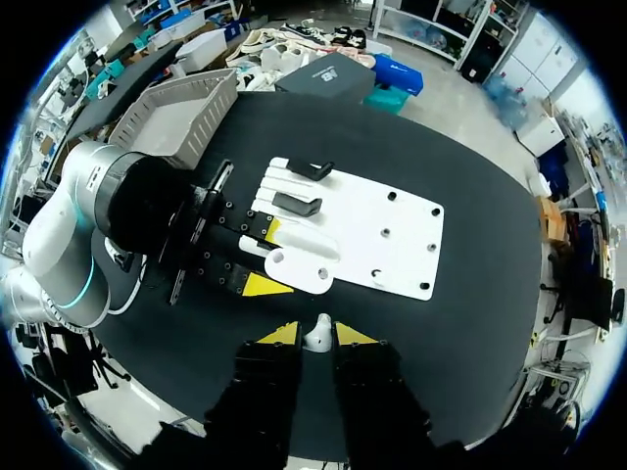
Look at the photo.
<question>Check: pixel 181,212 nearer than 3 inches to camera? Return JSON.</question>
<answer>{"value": false}</answer>
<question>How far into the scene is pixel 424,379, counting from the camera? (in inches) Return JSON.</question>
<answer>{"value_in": 10.2}</answer>
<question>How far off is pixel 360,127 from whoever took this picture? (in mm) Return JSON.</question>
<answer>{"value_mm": 337}</answer>
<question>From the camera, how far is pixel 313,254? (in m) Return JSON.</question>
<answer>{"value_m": 0.146}</answer>
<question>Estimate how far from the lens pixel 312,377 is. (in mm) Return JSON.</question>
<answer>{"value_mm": 263}</answer>
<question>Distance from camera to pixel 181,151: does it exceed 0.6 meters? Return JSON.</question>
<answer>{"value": false}</answer>
